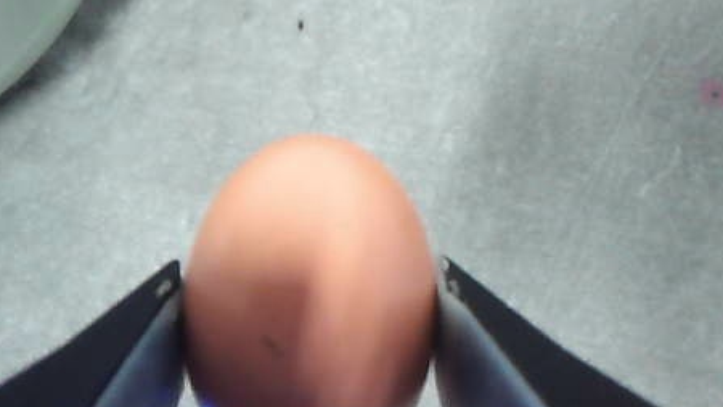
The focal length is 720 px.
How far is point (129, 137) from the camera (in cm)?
30.4
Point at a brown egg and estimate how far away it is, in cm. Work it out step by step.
Pixel: (309, 282)
Endpoints: (183, 312), (435, 297)
Size in pixels = √((435 - 183)² + (312 - 297)²) = 252 px
Real size ≈ 4.0 cm
Distance = focal length · real size / size in pixels = 720 · 4.0 / 252 = 11.4 cm
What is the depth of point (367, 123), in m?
0.288
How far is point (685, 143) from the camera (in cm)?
26.5
